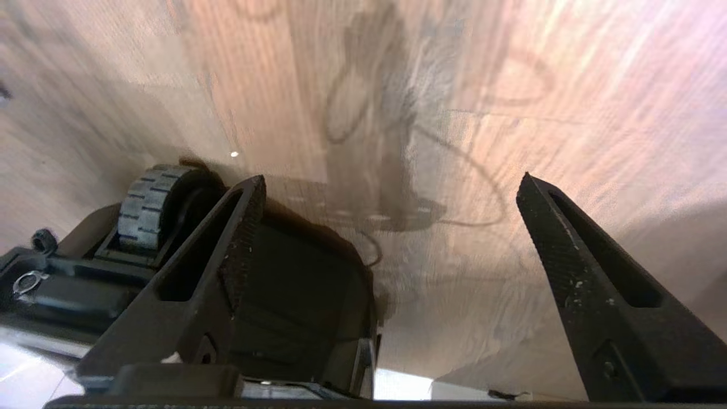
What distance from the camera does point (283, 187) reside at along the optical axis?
487 millimetres

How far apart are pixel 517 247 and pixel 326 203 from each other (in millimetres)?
261

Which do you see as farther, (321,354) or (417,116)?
(321,354)

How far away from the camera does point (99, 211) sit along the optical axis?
0.543m

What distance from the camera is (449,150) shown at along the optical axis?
1.237ft

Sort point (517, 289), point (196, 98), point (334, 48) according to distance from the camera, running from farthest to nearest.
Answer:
point (517, 289) → point (196, 98) → point (334, 48)

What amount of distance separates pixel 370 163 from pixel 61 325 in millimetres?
340

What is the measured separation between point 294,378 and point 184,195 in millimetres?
246

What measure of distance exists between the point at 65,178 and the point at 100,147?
0.156m

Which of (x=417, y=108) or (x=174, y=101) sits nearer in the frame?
(x=417, y=108)

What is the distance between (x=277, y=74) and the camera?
1.136ft

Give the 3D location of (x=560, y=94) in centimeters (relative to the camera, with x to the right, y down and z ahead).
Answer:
(16.4, -8.8, 30.4)

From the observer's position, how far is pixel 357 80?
13.10 inches

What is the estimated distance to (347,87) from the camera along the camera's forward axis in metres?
0.342

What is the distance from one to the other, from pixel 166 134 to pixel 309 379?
0.336 meters

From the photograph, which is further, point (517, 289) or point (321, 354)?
point (517, 289)

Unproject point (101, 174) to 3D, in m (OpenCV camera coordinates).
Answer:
(-0.401, -0.039, 0.559)

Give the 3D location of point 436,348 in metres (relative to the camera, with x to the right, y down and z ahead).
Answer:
(0.172, 0.349, 0.859)

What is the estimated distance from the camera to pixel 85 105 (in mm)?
439

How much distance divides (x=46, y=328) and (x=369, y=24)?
39.9cm

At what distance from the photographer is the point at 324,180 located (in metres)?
0.456

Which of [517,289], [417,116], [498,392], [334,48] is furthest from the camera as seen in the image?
[498,392]

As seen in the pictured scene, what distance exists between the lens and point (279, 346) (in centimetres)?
37.4
